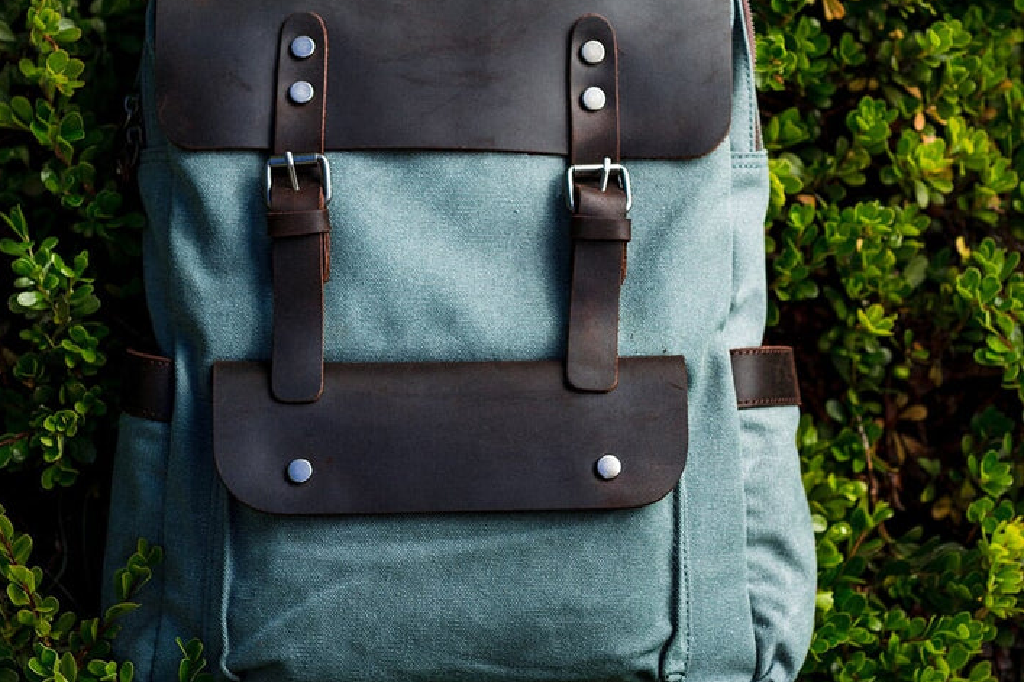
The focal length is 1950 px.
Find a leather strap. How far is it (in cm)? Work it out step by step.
Pixel: (300, 210)
Edges: (297, 401), (300, 13)
Apparent size = √((300 - 297)² + (401 - 13)²) = 388 px
True size ≈ 19.4 cm
Depth = focal length · true size / apparent size = 1950 · 19.4 / 388 = 97.5 cm
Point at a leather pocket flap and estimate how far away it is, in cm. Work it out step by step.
Pixel: (452, 439)
Edges: (217, 443), (682, 435)
Apparent size = √((682 - 217)² + (443 - 435)²) = 465 px
True size ≈ 23.1 cm
Depth = focal length · true size / apparent size = 1950 · 23.1 / 465 = 96.9 cm
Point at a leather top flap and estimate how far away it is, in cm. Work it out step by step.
Pixel: (451, 28)
Edges: (160, 32), (729, 23)
Apparent size = √((729 - 160)² + (32 - 23)²) = 569 px
True size ≈ 28.9 cm
Depth = focal length · true size / apparent size = 1950 · 28.9 / 569 = 99.0 cm
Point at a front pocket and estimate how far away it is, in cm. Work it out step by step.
Pixel: (455, 584)
Edges: (225, 597), (681, 566)
Apparent size = √((681 - 225)² + (597 - 566)²) = 457 px
True size ≈ 22.9 cm
Depth = focal length · true size / apparent size = 1950 · 22.9 / 457 = 97.7 cm
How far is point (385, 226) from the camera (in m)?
0.988
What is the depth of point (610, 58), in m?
0.989
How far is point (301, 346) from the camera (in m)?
0.976
